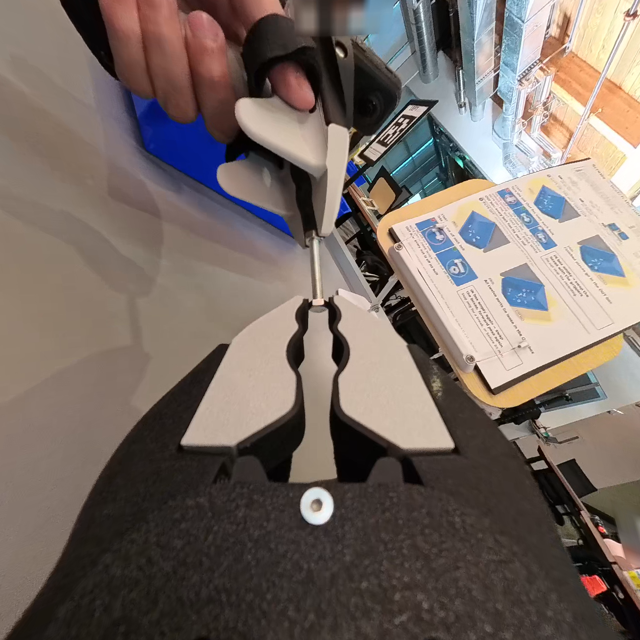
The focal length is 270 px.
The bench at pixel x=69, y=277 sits 5.9 inches from the camera.
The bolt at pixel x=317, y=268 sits 5.9 inches from the camera.
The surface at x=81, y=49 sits 10.7 inches from the camera.
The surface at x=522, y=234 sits 16.7 inches from the camera.
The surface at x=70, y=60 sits 9.8 inches from the camera.
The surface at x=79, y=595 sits 1.5 inches from the camera.
